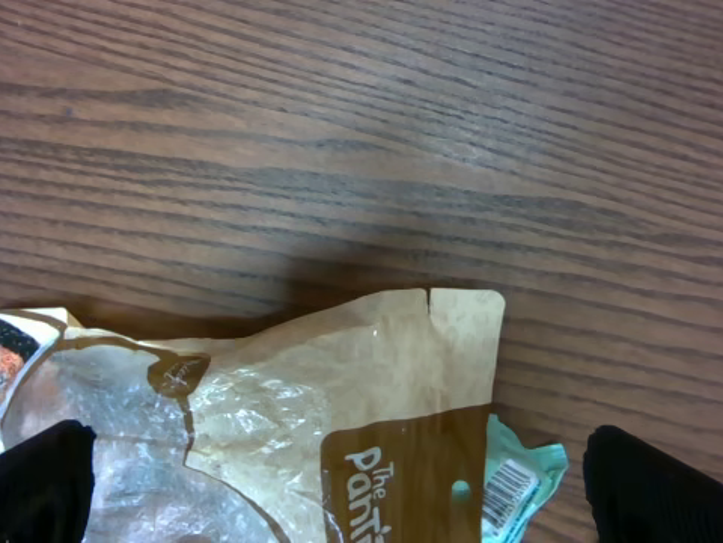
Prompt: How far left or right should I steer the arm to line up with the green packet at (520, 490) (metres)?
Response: The off-center distance of the green packet at (520, 490) from the gripper centerline is 0.065 metres to the right.

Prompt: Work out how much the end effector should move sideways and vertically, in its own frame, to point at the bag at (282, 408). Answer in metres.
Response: To center the bag at (282, 408) on the tool axis, the gripper moves 0.022 metres to the left and 0.035 metres down.

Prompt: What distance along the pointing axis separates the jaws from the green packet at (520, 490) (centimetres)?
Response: The forward distance from the fingertips along the gripper's pointing direction to the green packet at (520, 490) is 6.3 centimetres.

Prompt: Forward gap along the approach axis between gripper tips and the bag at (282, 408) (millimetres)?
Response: Ignoring sideways offset, the bag at (282, 408) is ahead of the fingertips along the approach axis by 53 millimetres.

